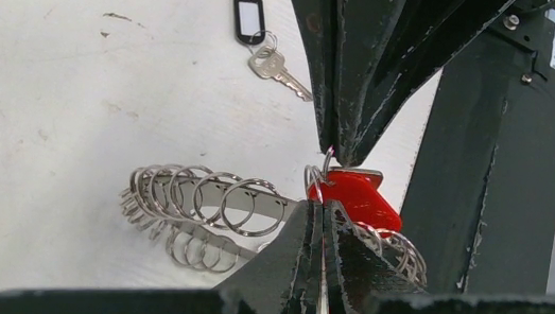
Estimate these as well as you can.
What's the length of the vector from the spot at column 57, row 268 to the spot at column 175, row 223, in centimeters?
6.4 cm
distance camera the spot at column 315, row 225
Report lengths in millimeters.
117 mm, roughly.
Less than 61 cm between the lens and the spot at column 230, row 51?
Yep.
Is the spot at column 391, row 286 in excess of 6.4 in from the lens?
Nope.
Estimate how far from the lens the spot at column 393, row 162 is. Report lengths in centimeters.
I'd say 32.5 cm.
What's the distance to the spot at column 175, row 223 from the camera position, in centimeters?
27.8 cm or so.
